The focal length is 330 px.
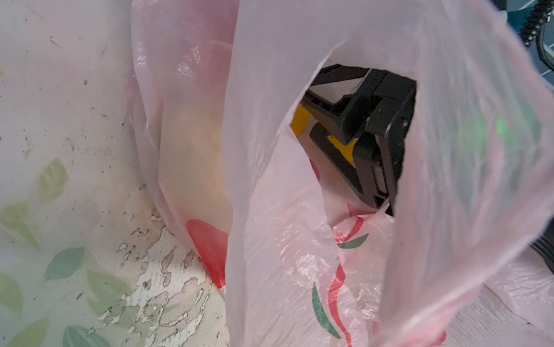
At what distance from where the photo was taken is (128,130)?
10.03 inches

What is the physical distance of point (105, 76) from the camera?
0.866 ft

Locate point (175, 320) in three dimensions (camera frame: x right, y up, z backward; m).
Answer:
(-0.073, -0.097, -0.215)

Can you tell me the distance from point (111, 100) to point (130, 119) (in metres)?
0.02

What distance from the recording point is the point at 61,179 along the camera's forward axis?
21.5 centimetres

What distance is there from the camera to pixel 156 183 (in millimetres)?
248

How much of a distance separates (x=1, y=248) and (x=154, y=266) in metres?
0.09

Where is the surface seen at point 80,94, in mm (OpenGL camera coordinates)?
(-150, 55, -247)

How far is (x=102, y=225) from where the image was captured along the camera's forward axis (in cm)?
21.6

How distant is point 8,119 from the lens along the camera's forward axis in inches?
8.41

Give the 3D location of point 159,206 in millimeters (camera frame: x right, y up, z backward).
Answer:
(-91, -25, -243)

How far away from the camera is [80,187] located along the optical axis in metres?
0.22

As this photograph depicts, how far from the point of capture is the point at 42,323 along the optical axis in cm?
17.5

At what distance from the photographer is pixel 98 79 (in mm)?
260

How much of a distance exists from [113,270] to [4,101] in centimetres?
13.1
